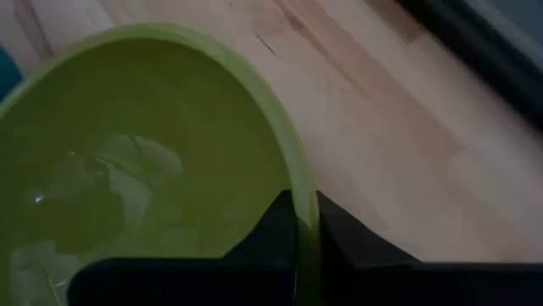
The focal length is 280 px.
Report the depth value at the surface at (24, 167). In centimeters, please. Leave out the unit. 15.1
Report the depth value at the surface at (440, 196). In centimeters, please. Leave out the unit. 17.0
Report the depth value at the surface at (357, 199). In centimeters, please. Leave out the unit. 17.6
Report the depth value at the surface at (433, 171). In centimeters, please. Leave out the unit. 17.3
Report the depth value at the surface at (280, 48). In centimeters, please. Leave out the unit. 20.4
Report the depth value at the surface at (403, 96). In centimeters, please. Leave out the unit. 18.4
